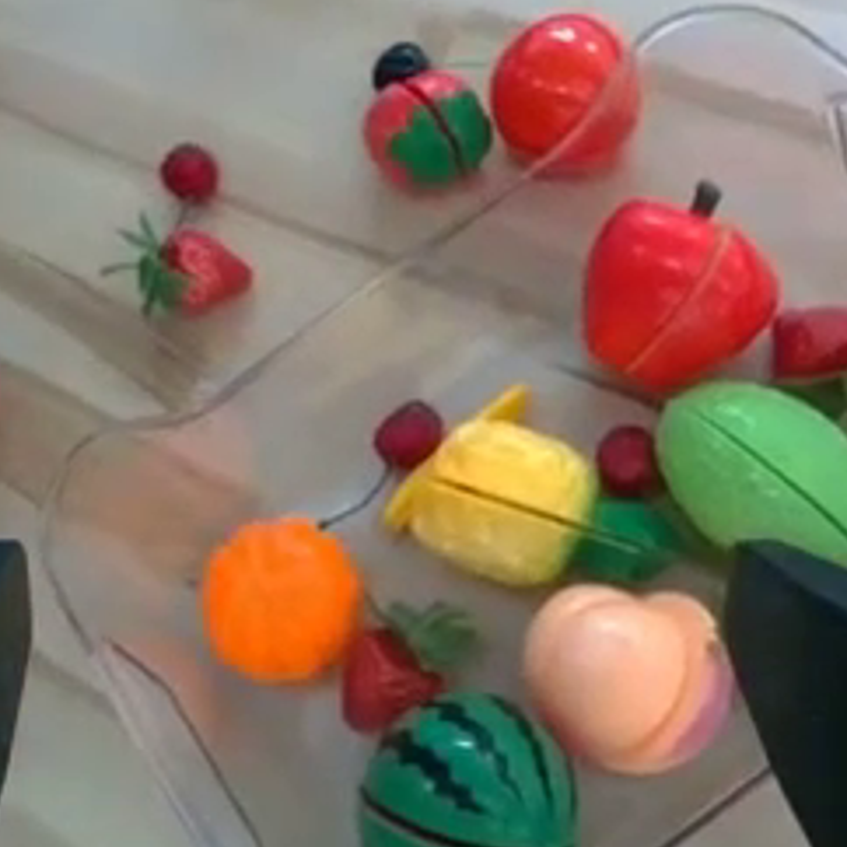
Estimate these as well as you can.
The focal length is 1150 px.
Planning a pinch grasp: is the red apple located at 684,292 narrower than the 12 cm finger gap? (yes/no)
yes
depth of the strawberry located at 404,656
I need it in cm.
35.0
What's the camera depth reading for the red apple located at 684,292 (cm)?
34.7
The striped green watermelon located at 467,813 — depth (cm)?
29.7
